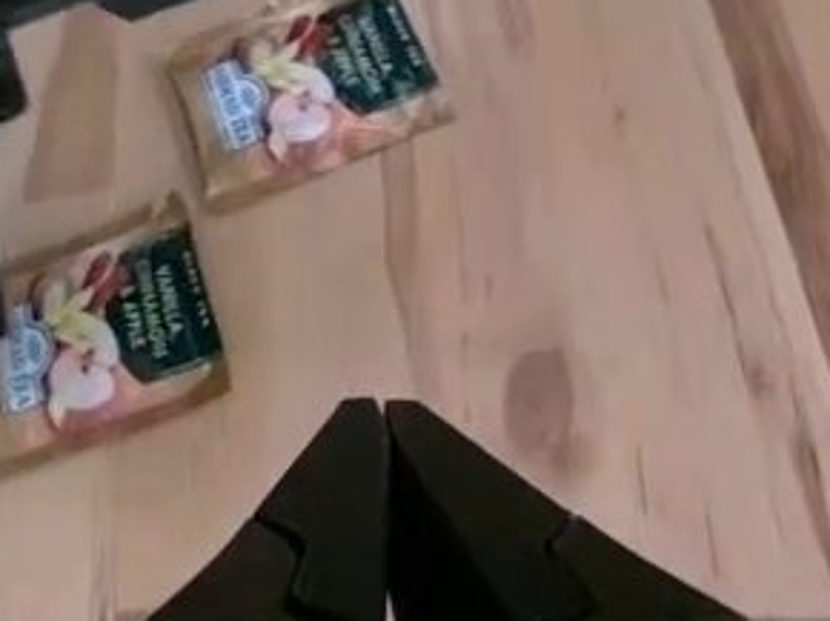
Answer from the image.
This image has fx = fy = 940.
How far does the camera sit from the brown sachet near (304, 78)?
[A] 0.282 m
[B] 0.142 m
A
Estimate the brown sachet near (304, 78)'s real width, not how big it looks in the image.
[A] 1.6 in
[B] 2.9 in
B
